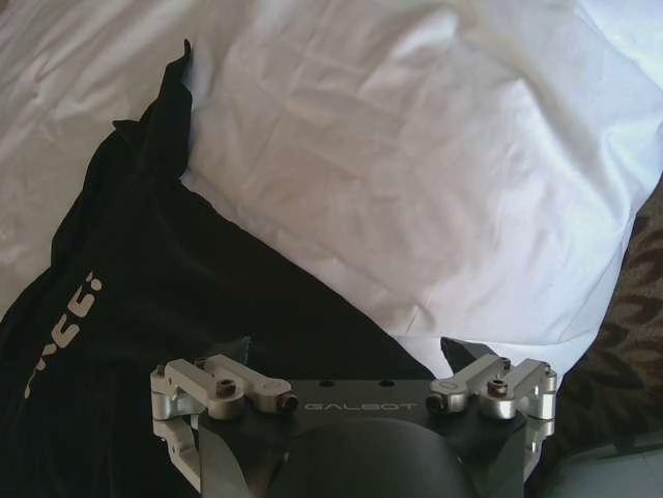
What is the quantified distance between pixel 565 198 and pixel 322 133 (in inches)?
8.21

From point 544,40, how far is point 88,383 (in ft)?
1.801

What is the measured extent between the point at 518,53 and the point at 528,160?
3.29 inches

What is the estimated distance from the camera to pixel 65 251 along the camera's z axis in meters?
0.561

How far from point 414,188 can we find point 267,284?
0.149 meters

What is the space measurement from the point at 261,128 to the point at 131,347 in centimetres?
26.7

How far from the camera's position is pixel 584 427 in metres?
0.705

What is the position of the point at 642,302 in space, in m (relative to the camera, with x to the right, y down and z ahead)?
(0.555, 0.088, 0.708)

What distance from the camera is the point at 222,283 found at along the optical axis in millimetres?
376

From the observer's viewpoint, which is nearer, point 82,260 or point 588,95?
point 588,95

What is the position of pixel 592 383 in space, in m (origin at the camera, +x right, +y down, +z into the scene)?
(0.474, 0.235, 0.721)

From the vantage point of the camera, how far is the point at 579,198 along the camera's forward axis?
12.33 inches

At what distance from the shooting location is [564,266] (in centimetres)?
32.2

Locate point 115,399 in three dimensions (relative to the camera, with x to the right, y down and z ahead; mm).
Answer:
(-216, 151, 411)

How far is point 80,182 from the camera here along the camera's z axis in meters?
0.613

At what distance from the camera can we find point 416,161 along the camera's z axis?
12.84 inches

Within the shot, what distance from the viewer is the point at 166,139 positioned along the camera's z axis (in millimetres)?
451

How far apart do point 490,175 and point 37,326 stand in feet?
1.944

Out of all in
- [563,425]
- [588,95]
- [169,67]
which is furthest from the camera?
[563,425]

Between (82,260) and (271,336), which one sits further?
(82,260)

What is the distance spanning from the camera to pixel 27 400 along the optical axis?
0.482 m

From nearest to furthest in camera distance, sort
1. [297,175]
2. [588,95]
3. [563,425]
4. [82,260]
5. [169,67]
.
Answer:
[588,95]
[297,175]
[169,67]
[82,260]
[563,425]
